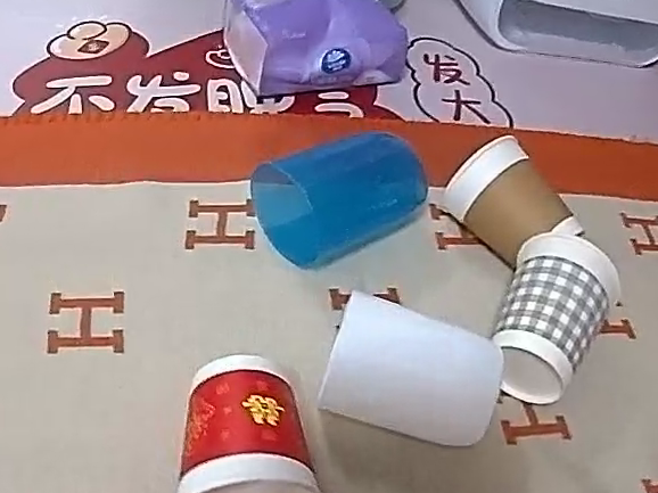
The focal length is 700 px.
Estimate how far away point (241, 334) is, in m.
0.428
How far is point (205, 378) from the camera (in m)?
0.353
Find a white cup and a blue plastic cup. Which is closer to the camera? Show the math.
White cup: at (410, 375), depth ≈ 36.0 cm
Blue plastic cup: at (339, 196), depth ≈ 43.0 cm
Compare the depths: 36.0 < 43.0
Closer to the camera: white cup
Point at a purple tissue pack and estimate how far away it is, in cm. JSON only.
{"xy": [313, 37], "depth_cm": 54.5}
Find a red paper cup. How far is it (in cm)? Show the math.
Pixel: (245, 458)
Opposite edges: (178, 473), (305, 438)
Apparent size = √((305 − 178)² + (473 − 438)²) = 132 px
Physical size ≈ 6.1 cm
Distance = focal length × physical size / apparent size = 700 × 6.1 / 132 = 32.3 cm
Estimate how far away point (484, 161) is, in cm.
44.8
